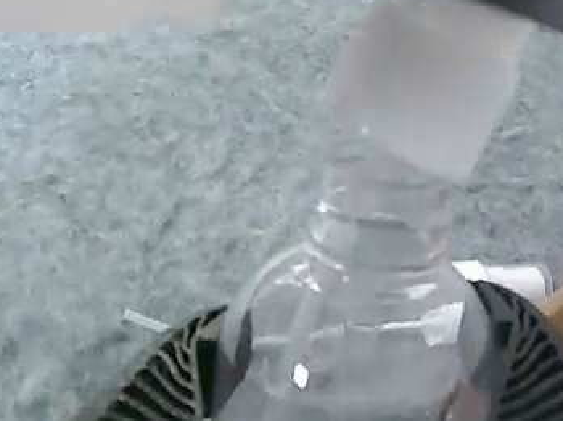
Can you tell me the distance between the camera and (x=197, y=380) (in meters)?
0.112

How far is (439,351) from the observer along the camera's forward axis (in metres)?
0.116

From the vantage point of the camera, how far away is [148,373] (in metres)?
0.109

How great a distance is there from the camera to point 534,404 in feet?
0.314

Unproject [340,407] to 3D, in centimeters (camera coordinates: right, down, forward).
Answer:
(0.9, 3.1, 11.6)

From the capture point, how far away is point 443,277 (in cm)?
11.6

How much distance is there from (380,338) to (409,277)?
11 mm

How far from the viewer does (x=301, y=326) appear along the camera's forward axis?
0.378ft

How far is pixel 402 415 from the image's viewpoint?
11.6 centimetres

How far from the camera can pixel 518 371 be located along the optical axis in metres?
0.103

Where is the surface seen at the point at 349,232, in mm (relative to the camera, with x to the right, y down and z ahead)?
(10, 3, 110)

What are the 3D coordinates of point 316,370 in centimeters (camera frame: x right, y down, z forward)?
(0.6, 2.5, 11.5)

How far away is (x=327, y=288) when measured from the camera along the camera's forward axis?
115 millimetres
